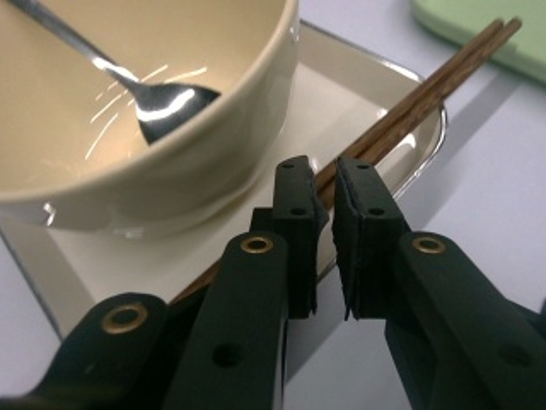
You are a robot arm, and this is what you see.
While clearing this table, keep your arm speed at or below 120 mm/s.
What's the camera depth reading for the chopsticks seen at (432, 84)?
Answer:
129 millimetres
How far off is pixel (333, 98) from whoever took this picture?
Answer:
165 millimetres
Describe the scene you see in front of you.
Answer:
A glossy cream bowl with a metal spoon in it sits on a pale tray, with a pair of brown wooden chopsticks lying beside it. The tray is on a white surface, and part of a light green object shows in the top right corner. Your black gripper fingers are in the foreground, over the chopsticks.
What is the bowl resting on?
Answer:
A pale tray
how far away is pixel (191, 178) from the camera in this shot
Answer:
97 millimetres
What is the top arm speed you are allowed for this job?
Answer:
The top arm speed allowed is 120 mm/s.
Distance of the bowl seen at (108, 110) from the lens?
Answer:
173 millimetres
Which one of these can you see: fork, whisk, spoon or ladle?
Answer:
Spoon
